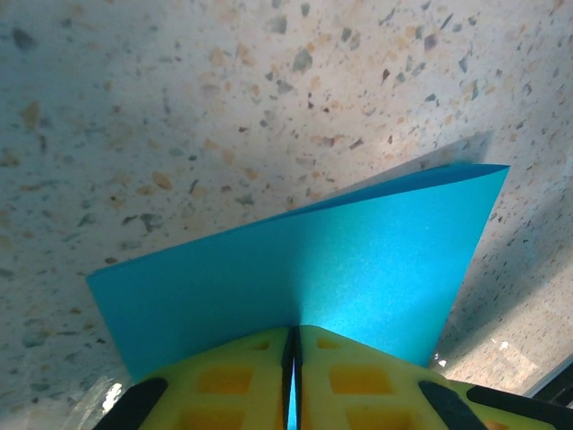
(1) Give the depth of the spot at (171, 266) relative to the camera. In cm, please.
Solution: It's roughly 6.3 cm from the lens.
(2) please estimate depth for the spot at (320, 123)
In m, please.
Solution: Roughly 0.065 m from the viewpoint.
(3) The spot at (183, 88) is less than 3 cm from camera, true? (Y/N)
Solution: N
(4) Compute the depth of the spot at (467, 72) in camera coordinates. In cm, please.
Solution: The camera is 7.7 cm from the spot at (467, 72).
